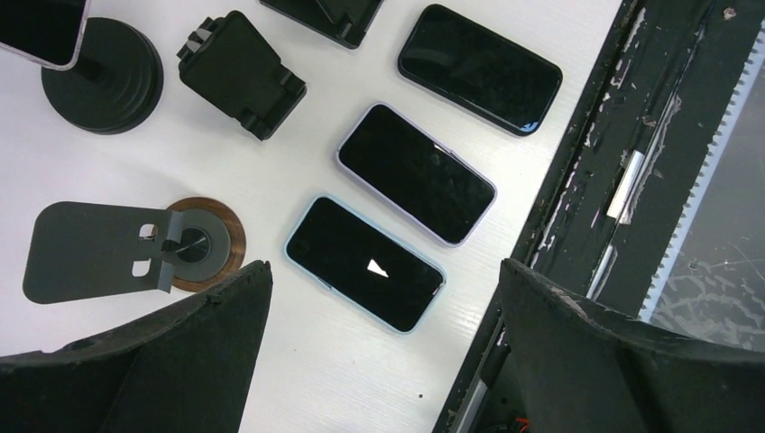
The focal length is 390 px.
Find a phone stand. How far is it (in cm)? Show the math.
Position in the image: (102, 94)
Opposite edges: (68, 121), (146, 37)
Apparent span = √((146 − 68)² + (121 − 37)²) = 115 px
Physical span ≈ 11.0 cm
Distance from the camera = focal length × physical span / apparent span = 390 × 11.0 / 115 = 37.3 cm
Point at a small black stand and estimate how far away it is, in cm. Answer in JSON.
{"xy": [232, 69], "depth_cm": 30.9}
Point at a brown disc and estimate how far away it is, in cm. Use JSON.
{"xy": [203, 203], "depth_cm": 38.2}
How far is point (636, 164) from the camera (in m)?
0.38
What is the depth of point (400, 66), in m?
0.38
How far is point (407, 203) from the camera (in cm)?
37.2
